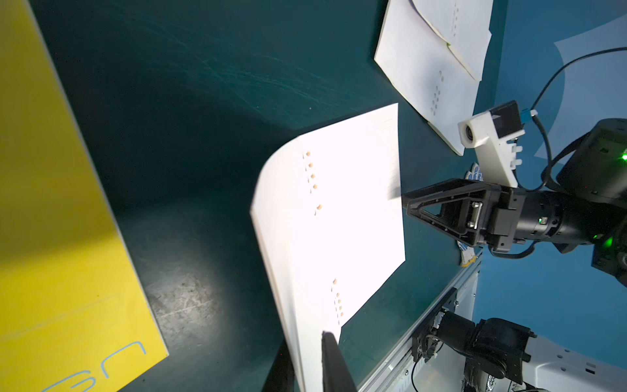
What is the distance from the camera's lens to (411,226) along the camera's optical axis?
13.23 inches

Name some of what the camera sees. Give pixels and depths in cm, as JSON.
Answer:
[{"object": "mat", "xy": [325, 209], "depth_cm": 21.3}]

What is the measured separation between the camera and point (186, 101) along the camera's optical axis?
0.132 m

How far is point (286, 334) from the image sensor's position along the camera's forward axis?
0.254 ft

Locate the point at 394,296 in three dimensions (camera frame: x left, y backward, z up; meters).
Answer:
(-0.133, -0.344, -0.128)

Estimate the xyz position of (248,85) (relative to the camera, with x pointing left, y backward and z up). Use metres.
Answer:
(0.043, -0.152, 0.080)

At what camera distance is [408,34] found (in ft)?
0.815

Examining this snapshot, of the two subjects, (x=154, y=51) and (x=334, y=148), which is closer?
(x=154, y=51)

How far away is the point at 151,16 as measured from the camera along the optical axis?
116mm

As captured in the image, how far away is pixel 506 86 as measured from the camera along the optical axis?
51.0 centimetres

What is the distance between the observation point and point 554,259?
0.535 meters

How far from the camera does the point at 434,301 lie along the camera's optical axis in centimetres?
45.8

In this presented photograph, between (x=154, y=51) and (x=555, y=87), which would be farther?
(x=555, y=87)

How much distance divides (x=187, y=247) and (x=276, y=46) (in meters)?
0.147

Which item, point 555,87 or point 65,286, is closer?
point 65,286

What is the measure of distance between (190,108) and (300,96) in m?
0.084

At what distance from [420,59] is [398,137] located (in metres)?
0.093

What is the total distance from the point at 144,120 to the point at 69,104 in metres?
0.028
